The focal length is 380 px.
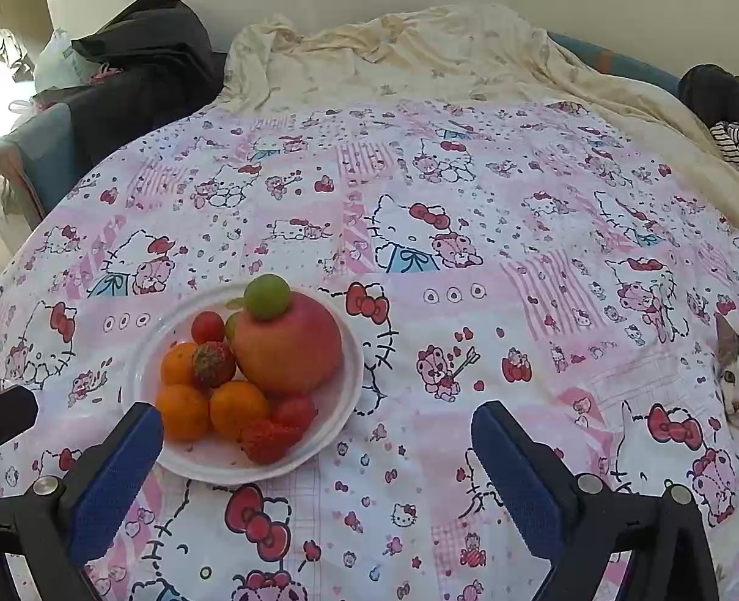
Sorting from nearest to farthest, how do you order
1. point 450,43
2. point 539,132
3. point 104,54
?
point 539,132
point 104,54
point 450,43

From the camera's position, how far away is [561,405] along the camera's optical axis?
25.1cm

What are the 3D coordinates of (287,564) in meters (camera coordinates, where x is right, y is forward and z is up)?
(-0.044, 0.184, -0.160)

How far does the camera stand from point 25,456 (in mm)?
196

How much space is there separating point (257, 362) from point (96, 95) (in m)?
0.736

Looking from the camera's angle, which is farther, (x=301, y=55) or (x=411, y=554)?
(x=301, y=55)

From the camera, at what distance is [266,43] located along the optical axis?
110.1 cm

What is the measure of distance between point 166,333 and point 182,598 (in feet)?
0.754

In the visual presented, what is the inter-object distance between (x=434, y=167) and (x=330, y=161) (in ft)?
0.508

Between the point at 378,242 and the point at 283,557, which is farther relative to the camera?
the point at 378,242

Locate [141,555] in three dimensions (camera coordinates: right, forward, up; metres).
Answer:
(-0.140, 0.169, -0.168)

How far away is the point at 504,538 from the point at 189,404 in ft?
0.750

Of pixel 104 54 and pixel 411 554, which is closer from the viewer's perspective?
pixel 411 554

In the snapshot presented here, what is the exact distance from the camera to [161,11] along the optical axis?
33.65 inches

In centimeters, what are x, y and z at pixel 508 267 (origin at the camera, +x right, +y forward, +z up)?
(13.8, 35.7, 3.2)

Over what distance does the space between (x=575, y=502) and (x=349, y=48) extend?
1.417 meters

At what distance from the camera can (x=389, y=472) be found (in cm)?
23.4

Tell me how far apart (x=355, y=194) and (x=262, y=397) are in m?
0.302

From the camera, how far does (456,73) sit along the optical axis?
1.029 metres

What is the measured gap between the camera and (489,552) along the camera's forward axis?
17.9 cm

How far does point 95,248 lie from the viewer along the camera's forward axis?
37.7 centimetres

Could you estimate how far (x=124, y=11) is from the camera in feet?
2.782

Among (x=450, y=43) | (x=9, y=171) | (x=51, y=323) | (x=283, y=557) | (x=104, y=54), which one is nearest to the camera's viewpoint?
(x=283, y=557)
